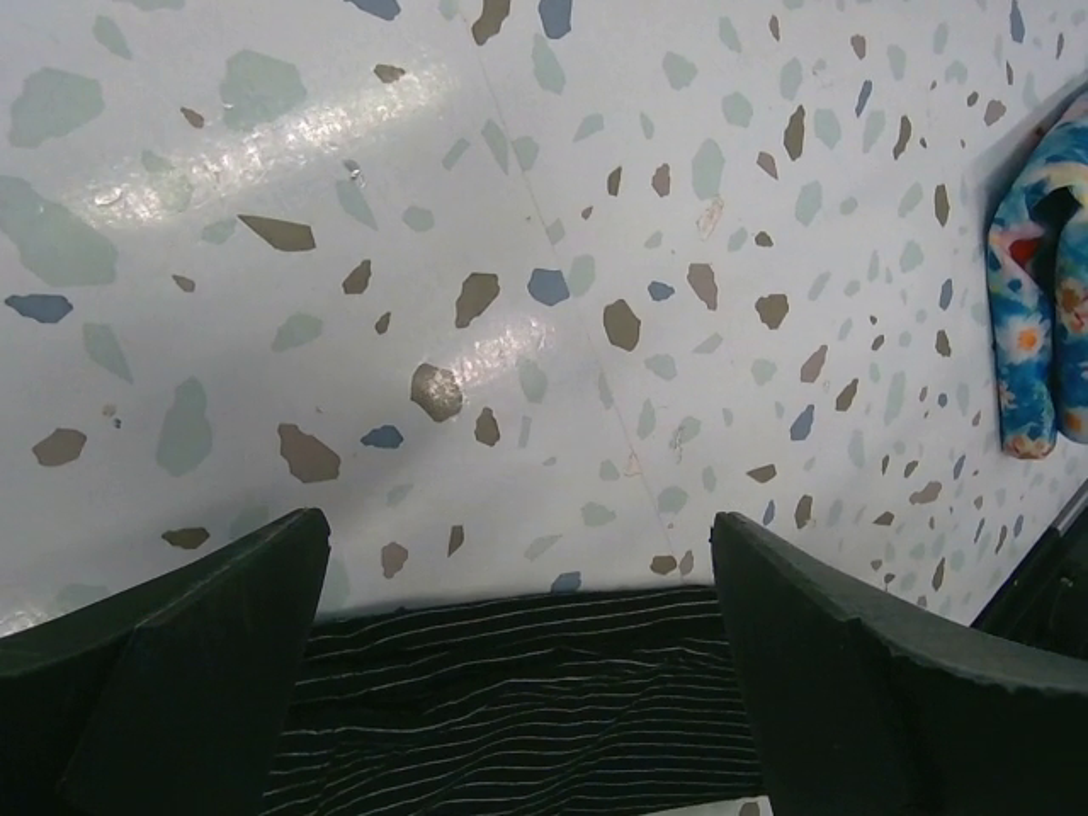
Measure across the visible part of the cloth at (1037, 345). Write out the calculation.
True size ≈ 17.5 cm
Edges: (1037, 147), (1037, 458)
Apparent size = 458 - 147 = 311 px
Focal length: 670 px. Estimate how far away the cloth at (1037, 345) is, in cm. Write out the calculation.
Distance from the camera = focal length · true size / apparent size = 670 · 17.5 / 311 = 37.7 cm
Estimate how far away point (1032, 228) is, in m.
0.34
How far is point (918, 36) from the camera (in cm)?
29.1
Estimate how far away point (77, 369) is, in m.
0.15
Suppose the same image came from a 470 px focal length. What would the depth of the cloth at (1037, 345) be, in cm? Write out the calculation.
Distance from the camera = focal length · true size / apparent size = 470 · 17.5 / 311 = 26.4 cm
